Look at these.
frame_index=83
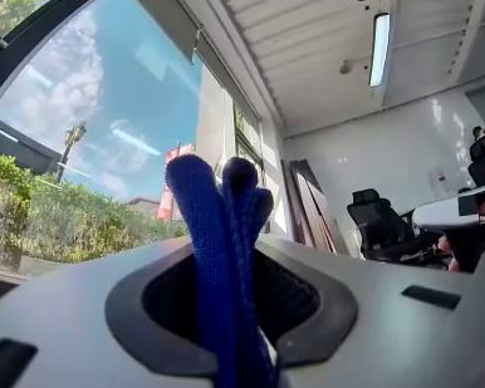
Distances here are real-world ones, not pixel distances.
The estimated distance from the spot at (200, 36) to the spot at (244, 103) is 1.07 meters.
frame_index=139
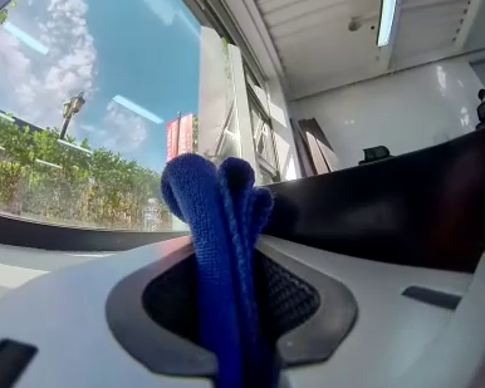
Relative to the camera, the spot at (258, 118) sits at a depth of 2.39 meters.
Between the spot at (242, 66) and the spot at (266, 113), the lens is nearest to the spot at (242, 66).
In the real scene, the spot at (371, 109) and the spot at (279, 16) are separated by 2.31 meters, point to point.
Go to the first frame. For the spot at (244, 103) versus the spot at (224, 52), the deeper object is the spot at (244, 103).
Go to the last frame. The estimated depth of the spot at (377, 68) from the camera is 2.71 meters.
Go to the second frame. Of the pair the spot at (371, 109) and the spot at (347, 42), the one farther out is the spot at (371, 109).
